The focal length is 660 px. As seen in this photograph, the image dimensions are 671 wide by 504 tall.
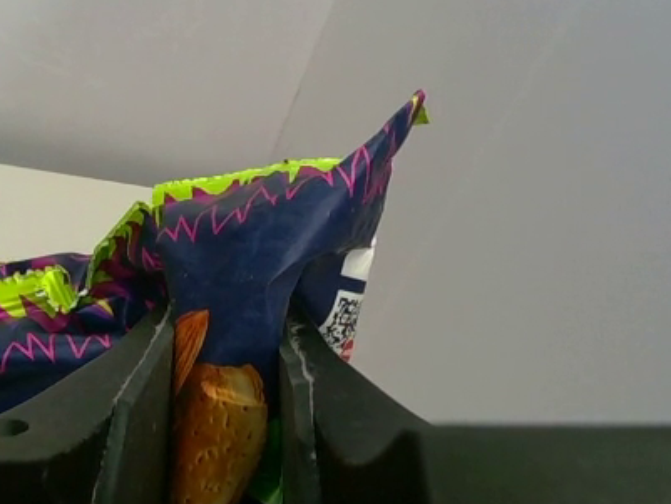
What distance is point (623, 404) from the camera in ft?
1.485

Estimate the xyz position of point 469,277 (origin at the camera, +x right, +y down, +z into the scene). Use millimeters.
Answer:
(116, 22, 596)

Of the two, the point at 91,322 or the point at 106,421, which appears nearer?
the point at 106,421

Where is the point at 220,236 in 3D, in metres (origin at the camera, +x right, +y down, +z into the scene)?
(-0.022, -0.003, 0.123)

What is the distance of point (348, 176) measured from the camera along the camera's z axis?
131 mm

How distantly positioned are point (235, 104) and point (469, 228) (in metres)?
0.465

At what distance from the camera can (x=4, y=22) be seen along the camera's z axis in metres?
0.763

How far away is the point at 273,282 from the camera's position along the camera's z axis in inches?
4.79

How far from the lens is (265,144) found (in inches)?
39.15

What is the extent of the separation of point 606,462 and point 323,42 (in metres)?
0.916

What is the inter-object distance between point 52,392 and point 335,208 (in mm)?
64

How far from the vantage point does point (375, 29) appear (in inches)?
30.93

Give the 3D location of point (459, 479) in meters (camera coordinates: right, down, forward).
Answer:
(0.006, 0.011, 0.034)

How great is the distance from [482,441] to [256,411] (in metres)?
0.087

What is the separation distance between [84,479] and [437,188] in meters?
0.612

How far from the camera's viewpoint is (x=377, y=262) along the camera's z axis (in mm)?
734

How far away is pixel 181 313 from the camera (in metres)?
0.121

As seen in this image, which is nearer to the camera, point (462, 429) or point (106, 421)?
point (462, 429)

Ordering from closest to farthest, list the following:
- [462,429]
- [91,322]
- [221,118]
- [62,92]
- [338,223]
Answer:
1. [462,429]
2. [338,223]
3. [91,322]
4. [62,92]
5. [221,118]

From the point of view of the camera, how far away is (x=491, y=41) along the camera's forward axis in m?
0.609

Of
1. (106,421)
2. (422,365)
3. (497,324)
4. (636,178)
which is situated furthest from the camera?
(422,365)

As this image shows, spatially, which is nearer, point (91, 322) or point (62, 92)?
point (91, 322)

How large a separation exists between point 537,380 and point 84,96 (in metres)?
0.675
